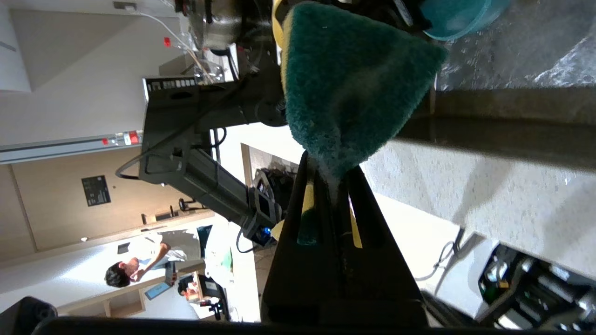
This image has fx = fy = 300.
Is the spot at pixel 461,295 more distant from the camera than 23 in? (Y/N)
=> Y
Is the spot at pixel 34,245 more distant from the camera than 41 in? (Y/N)
=> Y
Is the spot at pixel 77,245 more distant from the camera than 200 in? (Y/N)
=> N
